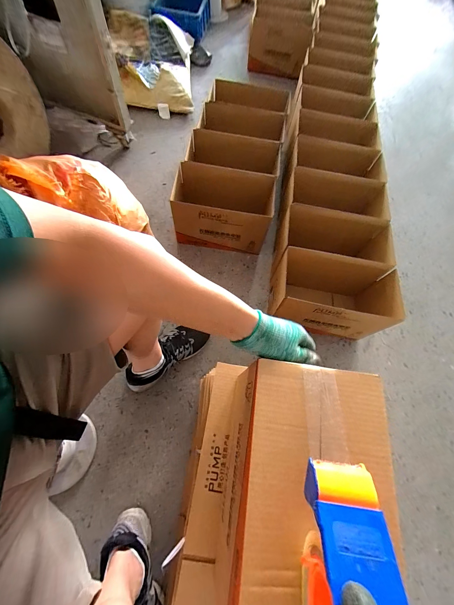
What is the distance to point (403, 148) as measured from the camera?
4.207ft

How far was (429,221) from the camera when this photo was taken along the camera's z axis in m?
1.131

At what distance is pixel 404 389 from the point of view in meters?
0.800

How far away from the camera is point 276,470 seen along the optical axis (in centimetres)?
28.8

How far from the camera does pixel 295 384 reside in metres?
0.327

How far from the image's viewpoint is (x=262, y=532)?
264 millimetres

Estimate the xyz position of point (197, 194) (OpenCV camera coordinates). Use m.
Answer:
(-0.124, -0.451, 1.017)

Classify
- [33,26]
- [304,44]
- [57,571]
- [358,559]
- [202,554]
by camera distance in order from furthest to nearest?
1. [304,44]
2. [33,26]
3. [202,554]
4. [57,571]
5. [358,559]

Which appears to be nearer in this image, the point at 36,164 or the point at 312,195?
the point at 36,164

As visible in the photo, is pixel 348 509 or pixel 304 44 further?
pixel 304 44

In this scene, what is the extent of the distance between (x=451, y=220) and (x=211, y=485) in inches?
58.74

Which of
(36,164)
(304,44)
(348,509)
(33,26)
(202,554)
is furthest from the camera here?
(304,44)

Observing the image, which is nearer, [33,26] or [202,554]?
[202,554]

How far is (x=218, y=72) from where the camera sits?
5.037 feet

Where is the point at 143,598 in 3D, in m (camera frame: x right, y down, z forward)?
(-0.172, 0.609, 0.500)

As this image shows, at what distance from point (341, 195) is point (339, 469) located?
929 mm

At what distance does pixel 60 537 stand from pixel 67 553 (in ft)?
0.081

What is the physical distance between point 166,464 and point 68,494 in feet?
0.826

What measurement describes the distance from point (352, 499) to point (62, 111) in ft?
4.904

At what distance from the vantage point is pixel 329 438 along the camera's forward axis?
0.304 meters

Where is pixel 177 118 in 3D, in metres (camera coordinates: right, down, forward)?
(-0.253, -0.935, 1.233)

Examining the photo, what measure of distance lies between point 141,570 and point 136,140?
1.467 m

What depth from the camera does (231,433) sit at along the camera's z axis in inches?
19.25
